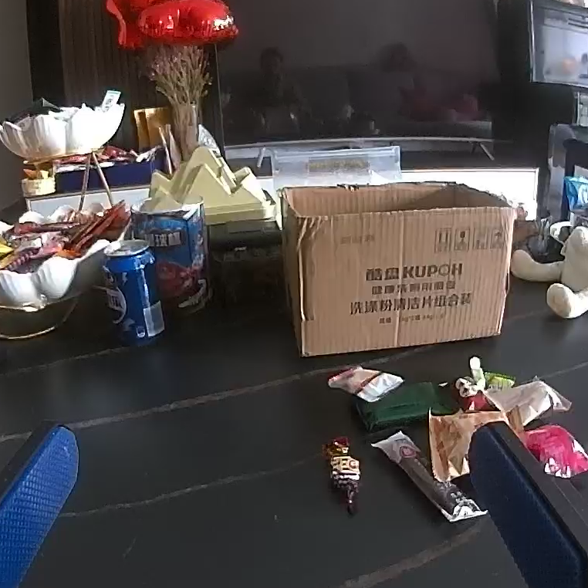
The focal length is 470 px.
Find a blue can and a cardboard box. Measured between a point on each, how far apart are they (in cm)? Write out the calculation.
Blue can: at (130, 265), depth ≈ 50.4 cm
Cardboard box: at (392, 265), depth ≈ 45.7 cm
Gap in the image plane ≈ 27.4 cm
Depth gap = 50.4 − 45.7 = 4.7 cm
Distance = √(gap in the image plane² + depth gap²) = √(27.4² + 4.7²) = 27.8 cm
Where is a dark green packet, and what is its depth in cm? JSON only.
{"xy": [413, 400], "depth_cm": 40.5}
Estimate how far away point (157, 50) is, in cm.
158.1
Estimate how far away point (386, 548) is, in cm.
27.8
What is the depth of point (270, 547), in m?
0.286
